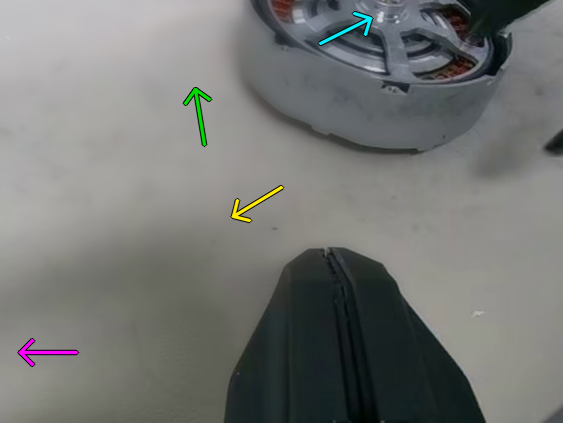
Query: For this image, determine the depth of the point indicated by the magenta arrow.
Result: Approx. 10.3 cm
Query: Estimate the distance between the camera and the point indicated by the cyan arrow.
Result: Approx. 16.1 cm
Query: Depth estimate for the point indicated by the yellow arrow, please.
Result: Approx. 13.4 cm
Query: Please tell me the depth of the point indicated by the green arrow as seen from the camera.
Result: Approx. 16.6 cm
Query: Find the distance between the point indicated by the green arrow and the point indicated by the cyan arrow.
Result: Approx. 5.9 cm
